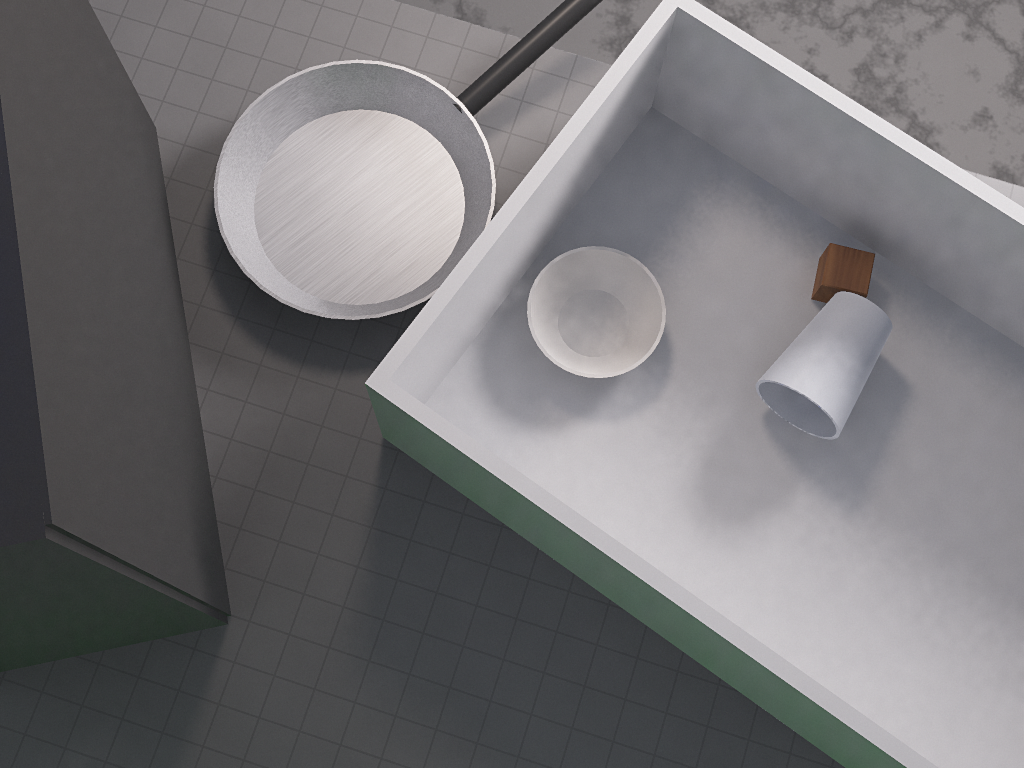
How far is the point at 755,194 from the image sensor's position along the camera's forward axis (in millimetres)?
1167

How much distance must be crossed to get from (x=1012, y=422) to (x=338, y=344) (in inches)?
22.82

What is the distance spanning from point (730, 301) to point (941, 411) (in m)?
0.202

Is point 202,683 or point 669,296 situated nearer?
point 202,683

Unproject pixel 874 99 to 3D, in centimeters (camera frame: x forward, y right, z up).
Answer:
(198.7, 55.0, 43.2)

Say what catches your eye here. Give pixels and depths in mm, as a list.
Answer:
- bowl [596,312]: 1130 mm
- block [842,272]: 1106 mm

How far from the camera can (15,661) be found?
3.298 feet

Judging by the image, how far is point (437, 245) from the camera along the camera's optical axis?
1147 mm

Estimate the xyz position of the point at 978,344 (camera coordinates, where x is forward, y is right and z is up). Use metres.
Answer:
(1.133, 0.404, 0.034)

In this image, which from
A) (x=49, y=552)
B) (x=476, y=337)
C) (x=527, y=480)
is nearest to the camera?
(x=49, y=552)

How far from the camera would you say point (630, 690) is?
105.2 centimetres

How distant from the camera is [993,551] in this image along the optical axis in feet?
3.560

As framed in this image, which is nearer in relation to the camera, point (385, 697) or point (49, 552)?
point (49, 552)

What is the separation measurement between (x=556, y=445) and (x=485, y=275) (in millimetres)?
173

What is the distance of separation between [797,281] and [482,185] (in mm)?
288

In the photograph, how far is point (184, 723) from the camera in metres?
1.039

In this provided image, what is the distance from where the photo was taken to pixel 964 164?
196.1 centimetres

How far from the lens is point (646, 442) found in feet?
3.623
